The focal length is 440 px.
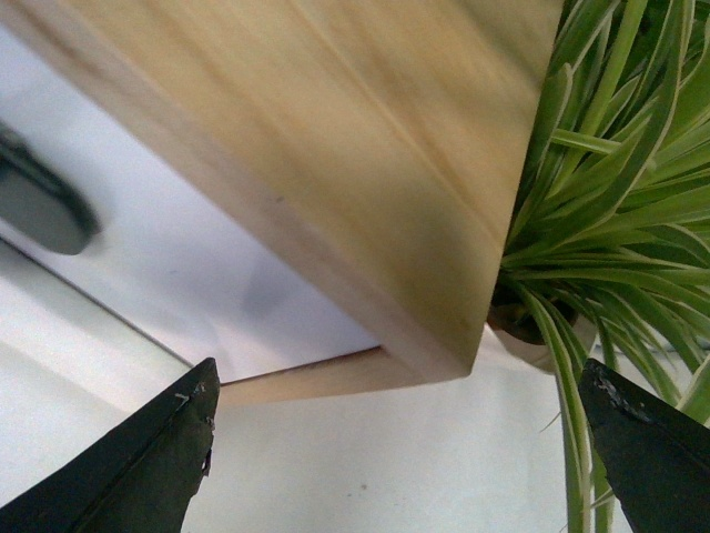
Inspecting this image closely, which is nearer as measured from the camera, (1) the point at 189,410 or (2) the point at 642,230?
(1) the point at 189,410

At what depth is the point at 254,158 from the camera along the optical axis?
0.06 metres

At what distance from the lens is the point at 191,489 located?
3.49 inches

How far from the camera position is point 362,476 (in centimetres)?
30.0

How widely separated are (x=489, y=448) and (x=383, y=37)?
375 millimetres

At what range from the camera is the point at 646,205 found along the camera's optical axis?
17.7 cm

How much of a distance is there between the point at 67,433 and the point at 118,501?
179mm

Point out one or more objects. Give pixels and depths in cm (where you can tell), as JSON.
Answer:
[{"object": "striped green plant", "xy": [620, 168]}, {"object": "pot", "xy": [523, 334], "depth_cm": 24.1}]

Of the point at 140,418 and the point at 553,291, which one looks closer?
the point at 140,418

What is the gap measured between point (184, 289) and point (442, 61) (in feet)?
0.26

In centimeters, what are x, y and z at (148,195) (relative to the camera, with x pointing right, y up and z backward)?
(-3.6, 1.3, -7.6)

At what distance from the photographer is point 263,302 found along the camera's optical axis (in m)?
0.09

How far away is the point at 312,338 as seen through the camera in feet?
0.30

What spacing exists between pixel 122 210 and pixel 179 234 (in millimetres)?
12

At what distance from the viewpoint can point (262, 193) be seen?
0.07 meters

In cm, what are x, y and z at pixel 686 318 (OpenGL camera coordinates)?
(13.3, -1.9, -17.6)

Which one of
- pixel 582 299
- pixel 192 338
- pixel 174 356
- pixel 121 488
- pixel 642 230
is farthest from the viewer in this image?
pixel 582 299

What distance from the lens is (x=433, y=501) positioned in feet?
1.08
